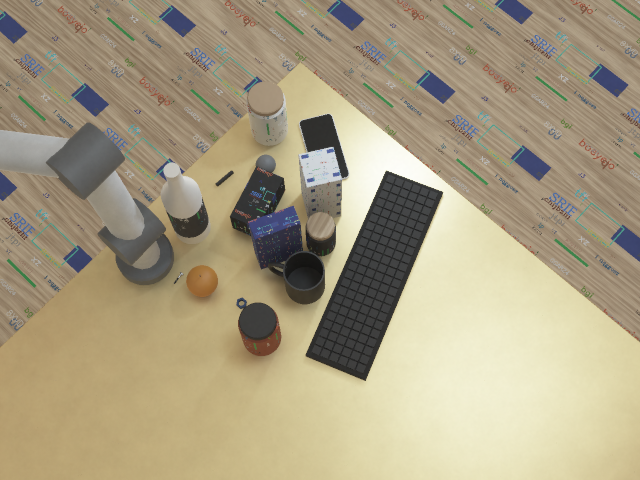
larger camera distance the spot at (439,127) or the jar @ (320,234) = the spot at (439,127)
larger camera distance the box @ (321,182) or the spot at (90,250) = the spot at (90,250)
spatial distance the jar @ (320,234) to the box @ (321,182) = 12 centimeters
distance from camera to the spot at (362,241) = 218 centimeters
the spot at (90,250) ↔ the spot at (630,403) distance = 156 centimeters
estimated 3D distance, the spot at (362,241) to the spot at (631,370) = 59 centimeters
depth reading for the spot at (630,403) = 208 centimeters
the spot at (362,375) camera range = 209 centimeters
